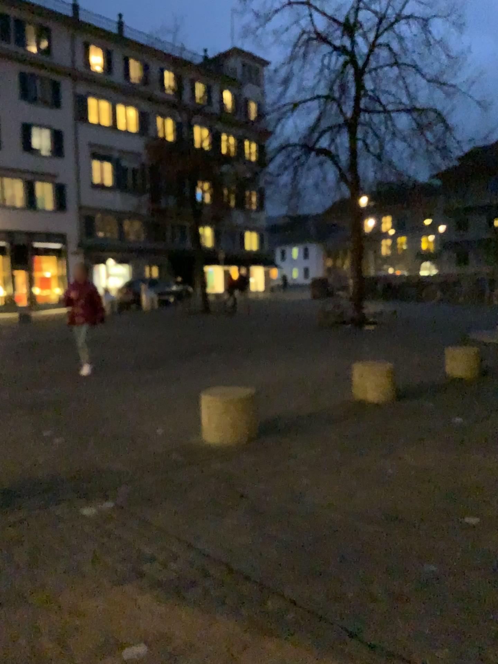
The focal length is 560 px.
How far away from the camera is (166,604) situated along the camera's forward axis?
2346 millimetres

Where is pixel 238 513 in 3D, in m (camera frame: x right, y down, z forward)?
(-0.06, 1.12, 3.31)

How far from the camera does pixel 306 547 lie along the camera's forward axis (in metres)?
2.88

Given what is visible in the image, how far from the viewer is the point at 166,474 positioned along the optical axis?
3980mm

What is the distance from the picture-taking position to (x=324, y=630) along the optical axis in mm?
2191

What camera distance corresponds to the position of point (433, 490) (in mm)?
3672

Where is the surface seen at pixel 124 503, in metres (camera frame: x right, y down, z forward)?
(-0.76, 1.10, 3.44)

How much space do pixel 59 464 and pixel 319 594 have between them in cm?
243

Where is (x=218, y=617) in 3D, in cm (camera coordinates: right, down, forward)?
(-12, 119, 225)

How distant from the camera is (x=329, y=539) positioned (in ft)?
9.75

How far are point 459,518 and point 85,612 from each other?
212cm

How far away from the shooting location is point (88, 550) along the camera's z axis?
283cm

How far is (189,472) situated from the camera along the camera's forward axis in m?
4.04

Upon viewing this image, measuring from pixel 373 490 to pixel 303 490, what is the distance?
0.46 m

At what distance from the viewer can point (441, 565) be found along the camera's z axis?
270cm
